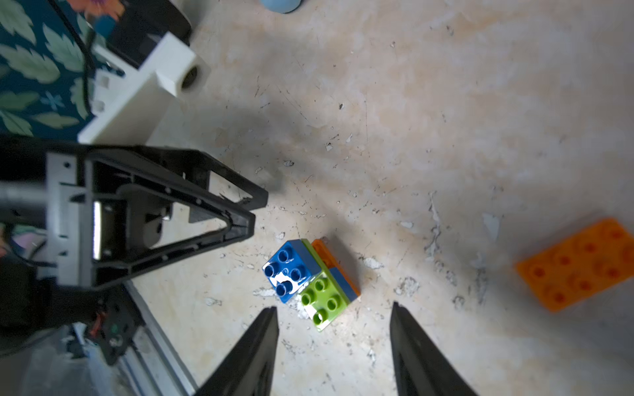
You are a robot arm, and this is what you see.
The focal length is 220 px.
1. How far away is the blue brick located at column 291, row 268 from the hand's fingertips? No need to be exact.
about 3 inches
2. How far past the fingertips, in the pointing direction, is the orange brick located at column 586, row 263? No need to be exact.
about 2 inches
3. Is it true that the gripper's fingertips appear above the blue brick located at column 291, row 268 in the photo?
no
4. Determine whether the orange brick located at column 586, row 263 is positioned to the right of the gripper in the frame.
yes
